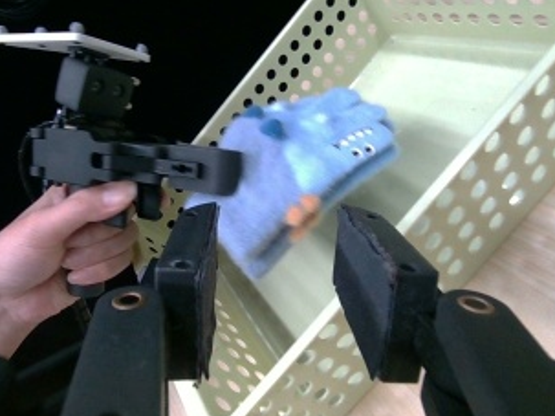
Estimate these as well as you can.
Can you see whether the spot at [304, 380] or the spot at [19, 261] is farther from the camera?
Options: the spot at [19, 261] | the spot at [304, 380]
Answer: the spot at [19, 261]
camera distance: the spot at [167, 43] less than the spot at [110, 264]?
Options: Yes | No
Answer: No
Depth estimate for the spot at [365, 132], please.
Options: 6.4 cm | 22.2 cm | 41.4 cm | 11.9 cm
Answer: 22.2 cm
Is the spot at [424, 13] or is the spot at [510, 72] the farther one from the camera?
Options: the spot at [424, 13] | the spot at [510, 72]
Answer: the spot at [424, 13]
